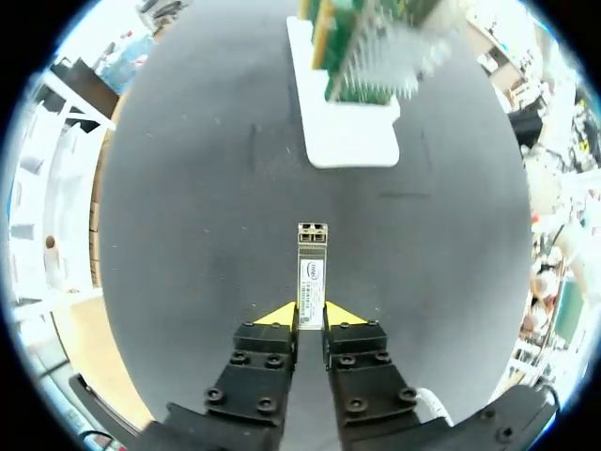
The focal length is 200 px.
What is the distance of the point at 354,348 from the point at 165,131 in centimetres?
22.1

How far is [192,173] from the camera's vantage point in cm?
13.7

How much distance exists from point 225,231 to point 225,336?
8.7cm

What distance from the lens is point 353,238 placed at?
152 mm

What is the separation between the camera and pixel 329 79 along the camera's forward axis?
97 mm

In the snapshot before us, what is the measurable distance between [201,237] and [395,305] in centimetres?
17.3

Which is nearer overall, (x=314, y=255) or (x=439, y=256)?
(x=314, y=255)

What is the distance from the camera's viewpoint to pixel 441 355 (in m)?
0.160

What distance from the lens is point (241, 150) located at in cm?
14.3

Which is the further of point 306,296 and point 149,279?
point 149,279

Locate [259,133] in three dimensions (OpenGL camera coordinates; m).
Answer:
(-0.041, 0.078, -0.145)

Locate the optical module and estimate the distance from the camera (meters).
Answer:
(312, 268), 0.101 meters

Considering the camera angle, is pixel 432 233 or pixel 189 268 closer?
pixel 189 268

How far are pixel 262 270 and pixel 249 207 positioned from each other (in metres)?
0.048

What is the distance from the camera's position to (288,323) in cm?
8.8

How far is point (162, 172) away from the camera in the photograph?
13.3 centimetres

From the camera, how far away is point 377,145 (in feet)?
0.506

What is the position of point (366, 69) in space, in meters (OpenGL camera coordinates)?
(0.032, 0.089, -0.079)
